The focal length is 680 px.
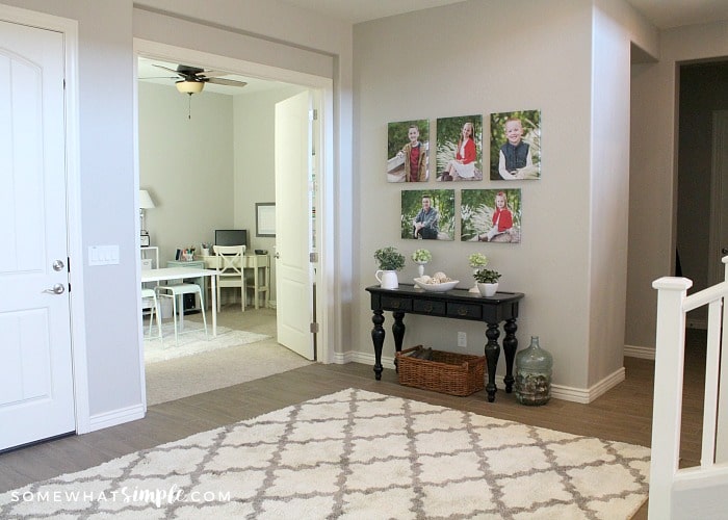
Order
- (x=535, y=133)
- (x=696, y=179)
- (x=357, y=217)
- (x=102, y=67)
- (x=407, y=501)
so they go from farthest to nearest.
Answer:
1. (x=696, y=179)
2. (x=357, y=217)
3. (x=535, y=133)
4. (x=102, y=67)
5. (x=407, y=501)

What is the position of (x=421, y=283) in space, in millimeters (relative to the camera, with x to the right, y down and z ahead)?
(420, 170, 4969)

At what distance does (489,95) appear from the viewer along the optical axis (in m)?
4.96

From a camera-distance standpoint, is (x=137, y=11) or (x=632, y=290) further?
(x=632, y=290)

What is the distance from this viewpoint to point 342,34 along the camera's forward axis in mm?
5594

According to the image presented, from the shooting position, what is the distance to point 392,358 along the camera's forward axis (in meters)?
5.60

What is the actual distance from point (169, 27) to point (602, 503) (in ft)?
12.1

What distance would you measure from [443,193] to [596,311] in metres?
1.40

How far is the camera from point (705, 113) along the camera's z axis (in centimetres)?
727

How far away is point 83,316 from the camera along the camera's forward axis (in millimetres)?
3953

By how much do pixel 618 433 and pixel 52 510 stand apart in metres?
3.04

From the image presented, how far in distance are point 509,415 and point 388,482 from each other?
137 cm

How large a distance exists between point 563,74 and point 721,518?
3.13 m

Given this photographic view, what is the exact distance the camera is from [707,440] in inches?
97.0

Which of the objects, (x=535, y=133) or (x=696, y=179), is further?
(x=696, y=179)

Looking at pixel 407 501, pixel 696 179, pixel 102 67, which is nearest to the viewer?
pixel 407 501

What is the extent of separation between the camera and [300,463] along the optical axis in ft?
11.5

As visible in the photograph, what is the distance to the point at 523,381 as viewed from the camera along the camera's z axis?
4.53 meters

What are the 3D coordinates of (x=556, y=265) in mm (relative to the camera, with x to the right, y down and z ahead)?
(1339, 40, 4742)

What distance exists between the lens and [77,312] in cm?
392

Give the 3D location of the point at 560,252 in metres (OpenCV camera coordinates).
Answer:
(1.36, -0.05, 4.72)

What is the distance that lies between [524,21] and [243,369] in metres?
3.42

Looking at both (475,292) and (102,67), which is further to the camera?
(475,292)
